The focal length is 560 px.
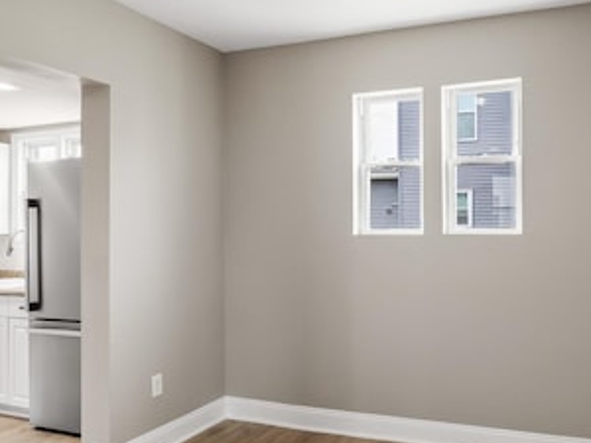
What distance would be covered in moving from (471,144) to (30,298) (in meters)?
3.16

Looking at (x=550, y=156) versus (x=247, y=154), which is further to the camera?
(x=247, y=154)

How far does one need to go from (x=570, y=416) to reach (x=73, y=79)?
133 inches

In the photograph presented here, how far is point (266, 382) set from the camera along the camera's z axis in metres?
4.04

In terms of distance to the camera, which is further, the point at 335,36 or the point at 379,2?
the point at 335,36

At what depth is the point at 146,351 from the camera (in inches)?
139

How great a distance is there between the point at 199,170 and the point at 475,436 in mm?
2540

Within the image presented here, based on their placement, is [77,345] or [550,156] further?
[77,345]

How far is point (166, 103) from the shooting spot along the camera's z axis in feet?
12.1

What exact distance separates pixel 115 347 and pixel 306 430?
4.69ft

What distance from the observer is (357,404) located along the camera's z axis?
12.2 ft

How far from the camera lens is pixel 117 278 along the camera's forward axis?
10.9ft

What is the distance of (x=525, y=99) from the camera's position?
3212 mm

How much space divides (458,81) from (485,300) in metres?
1.38

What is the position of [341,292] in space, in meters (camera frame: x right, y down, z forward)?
(0.34, 0.49, 3.79)

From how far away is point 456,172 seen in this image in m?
3.51

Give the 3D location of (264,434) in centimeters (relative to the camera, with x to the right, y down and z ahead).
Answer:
(-19, 146, 382)

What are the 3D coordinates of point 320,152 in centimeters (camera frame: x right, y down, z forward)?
(19, -47, 387)

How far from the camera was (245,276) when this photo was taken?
414 centimetres

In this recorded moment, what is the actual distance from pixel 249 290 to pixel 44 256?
54.4 inches

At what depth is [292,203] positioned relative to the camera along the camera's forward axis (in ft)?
13.0
